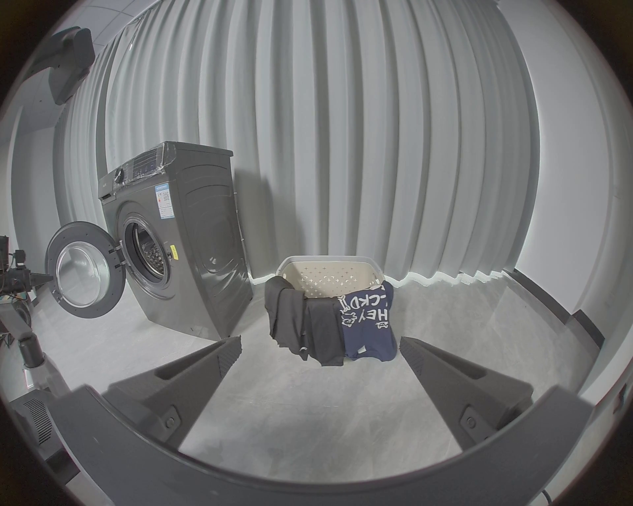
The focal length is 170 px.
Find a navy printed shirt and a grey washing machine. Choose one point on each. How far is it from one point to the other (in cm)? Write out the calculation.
Navy printed shirt: pixel (368, 334), depth ≈ 52.6 cm
Grey washing machine: pixel (168, 203), depth ≈ 41.8 cm
Gap in the image plane ≈ 76.6 cm
Depth gap = 52.6 − 41.8 = 10.8 cm
Distance = √(gap in the image plane² + depth gap²) = √(76.6² + 10.8²) = 77.4 cm
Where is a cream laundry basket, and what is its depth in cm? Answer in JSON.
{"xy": [321, 276], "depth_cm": 77.4}
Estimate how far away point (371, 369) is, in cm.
58.9
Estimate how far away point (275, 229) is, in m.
1.01
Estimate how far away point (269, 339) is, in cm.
74.5
